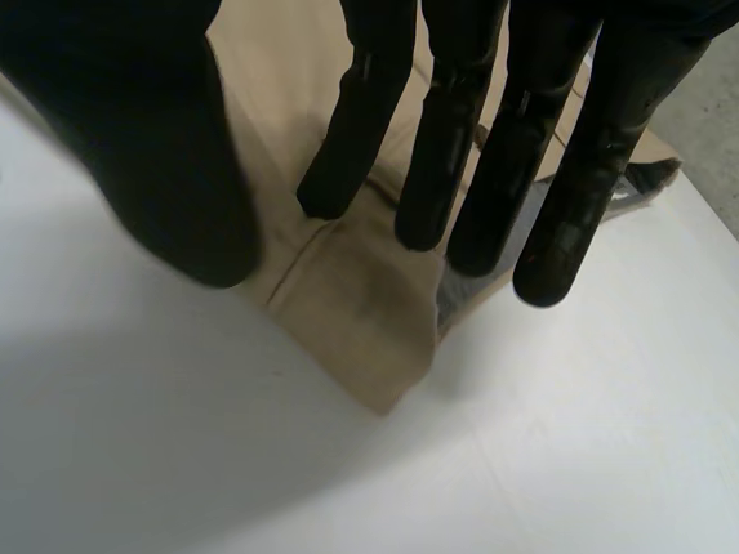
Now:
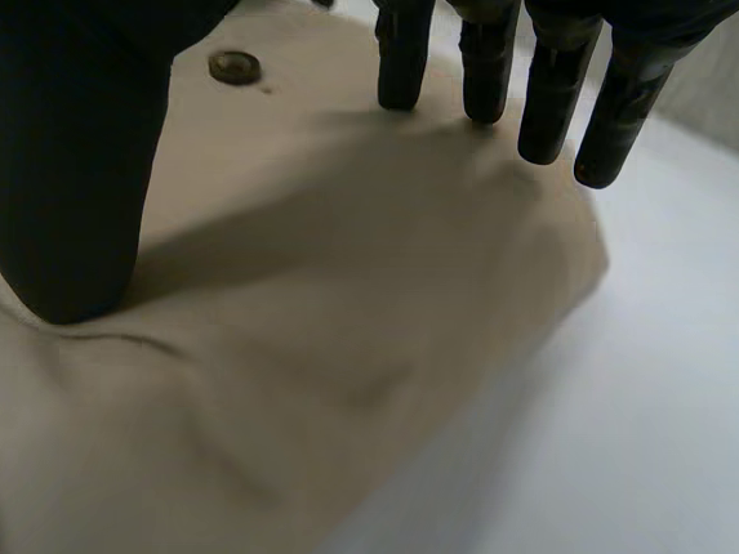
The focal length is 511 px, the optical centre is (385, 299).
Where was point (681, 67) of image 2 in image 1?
[645, 45]
